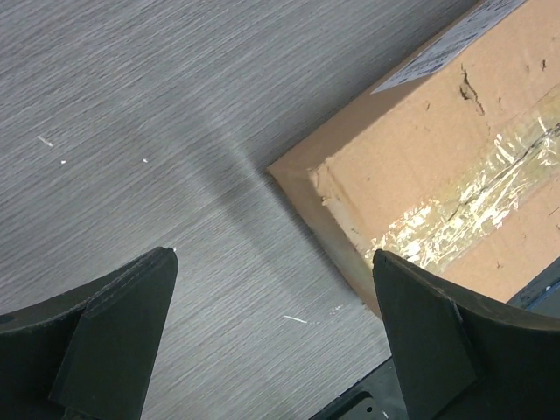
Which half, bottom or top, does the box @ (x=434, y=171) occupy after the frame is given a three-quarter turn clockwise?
top

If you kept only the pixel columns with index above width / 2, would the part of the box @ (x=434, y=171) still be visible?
yes

